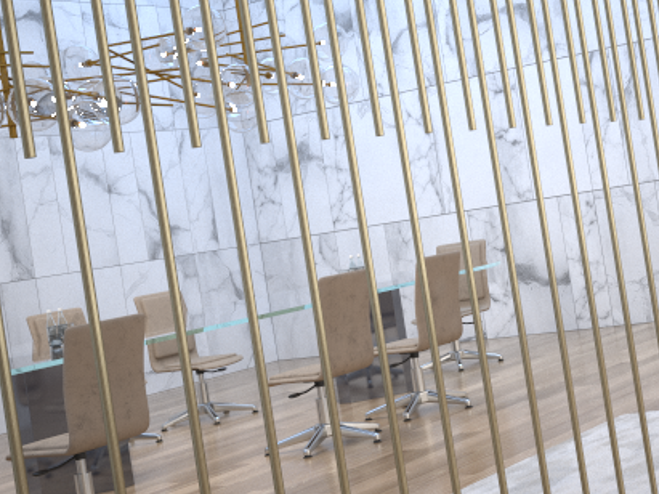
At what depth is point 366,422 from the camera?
9.20m

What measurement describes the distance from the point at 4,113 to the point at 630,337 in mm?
3998

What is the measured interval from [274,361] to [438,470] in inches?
325

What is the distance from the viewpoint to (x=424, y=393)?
9.22m

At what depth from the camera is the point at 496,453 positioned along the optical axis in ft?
13.6

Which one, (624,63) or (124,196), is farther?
(124,196)

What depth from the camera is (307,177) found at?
14778mm

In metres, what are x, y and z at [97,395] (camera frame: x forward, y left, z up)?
(6.81, 1.06, -0.68)

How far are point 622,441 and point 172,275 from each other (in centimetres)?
407

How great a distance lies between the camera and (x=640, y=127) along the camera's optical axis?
12.4 metres

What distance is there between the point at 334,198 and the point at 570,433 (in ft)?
24.5

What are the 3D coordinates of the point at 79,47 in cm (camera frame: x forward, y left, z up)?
(959, 163, 132)

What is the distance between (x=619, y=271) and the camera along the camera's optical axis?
490cm

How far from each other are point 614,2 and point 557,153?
4.88 feet

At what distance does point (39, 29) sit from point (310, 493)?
742 centimetres

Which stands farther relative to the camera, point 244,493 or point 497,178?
point 244,493

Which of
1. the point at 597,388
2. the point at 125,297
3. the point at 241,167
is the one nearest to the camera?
the point at 597,388

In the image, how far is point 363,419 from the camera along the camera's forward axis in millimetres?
9383

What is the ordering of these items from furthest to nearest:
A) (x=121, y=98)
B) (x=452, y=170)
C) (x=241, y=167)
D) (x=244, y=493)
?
(x=241, y=167) → (x=121, y=98) → (x=244, y=493) → (x=452, y=170)

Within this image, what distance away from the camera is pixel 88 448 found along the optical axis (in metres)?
6.80

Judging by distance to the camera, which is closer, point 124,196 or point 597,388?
point 597,388

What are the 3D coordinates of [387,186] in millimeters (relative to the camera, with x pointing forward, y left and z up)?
(14171, -577, 598)

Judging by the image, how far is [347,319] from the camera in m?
8.32
